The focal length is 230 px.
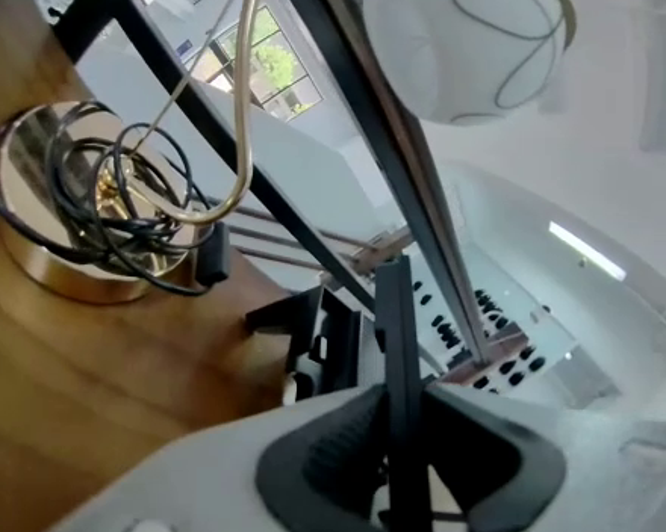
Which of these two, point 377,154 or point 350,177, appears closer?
point 377,154

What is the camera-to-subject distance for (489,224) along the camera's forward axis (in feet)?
13.082

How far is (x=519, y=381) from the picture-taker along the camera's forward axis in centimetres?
236.1

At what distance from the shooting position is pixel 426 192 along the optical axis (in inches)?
14.78

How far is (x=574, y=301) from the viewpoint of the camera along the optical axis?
2.276 m

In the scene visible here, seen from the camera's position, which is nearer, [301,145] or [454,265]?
[454,265]

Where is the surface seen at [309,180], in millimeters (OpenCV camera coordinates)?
(-212, -710, 1899)

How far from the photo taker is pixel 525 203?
1710 millimetres

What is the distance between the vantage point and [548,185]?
4.622ft

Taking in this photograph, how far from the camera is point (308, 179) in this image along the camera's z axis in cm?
188.5

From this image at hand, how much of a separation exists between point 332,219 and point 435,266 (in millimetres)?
1784

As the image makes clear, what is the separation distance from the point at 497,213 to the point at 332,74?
492.7cm

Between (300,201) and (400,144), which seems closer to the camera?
(400,144)

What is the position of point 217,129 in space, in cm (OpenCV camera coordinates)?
(-16.0, -17.7, 27.9)

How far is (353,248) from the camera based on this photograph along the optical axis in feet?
8.188

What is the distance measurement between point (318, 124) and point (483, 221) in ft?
17.585

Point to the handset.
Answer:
(395, 375)

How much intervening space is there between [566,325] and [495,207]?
8.810 ft
